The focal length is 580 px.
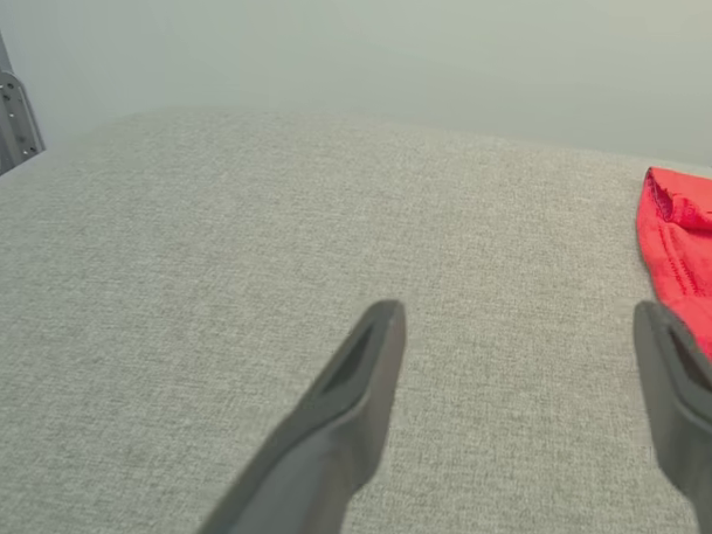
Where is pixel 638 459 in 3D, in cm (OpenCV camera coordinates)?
(10.1, 7.1, 19.0)

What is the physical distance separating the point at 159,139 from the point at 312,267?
0.184m

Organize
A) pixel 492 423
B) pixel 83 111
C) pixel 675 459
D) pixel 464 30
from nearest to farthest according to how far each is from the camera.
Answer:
1. pixel 675 459
2. pixel 492 423
3. pixel 464 30
4. pixel 83 111

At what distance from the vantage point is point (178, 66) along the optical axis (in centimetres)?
78.0

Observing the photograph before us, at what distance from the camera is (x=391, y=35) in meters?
0.698

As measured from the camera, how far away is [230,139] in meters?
0.411

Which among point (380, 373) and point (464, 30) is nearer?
point (380, 373)

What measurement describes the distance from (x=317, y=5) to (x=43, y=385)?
579 millimetres

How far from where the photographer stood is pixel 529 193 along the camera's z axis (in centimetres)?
34.5

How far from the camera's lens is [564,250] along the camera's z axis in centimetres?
29.2

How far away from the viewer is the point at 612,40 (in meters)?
0.637

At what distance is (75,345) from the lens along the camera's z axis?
25.3 cm

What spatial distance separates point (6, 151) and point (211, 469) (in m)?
0.821

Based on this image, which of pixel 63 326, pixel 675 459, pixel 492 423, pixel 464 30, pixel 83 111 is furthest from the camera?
pixel 83 111

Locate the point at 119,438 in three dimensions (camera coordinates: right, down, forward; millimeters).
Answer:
(-78, 59, 216)

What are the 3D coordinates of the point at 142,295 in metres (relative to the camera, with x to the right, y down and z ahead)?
(-0.090, 0.012, 0.276)

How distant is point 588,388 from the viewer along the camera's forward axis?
8.54 inches

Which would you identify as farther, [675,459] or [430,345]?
[430,345]

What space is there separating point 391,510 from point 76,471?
102 mm

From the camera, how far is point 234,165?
1.235 feet

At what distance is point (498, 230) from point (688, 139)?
531 millimetres

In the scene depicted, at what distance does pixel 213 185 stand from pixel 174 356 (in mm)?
138

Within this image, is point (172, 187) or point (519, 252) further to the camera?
point (172, 187)
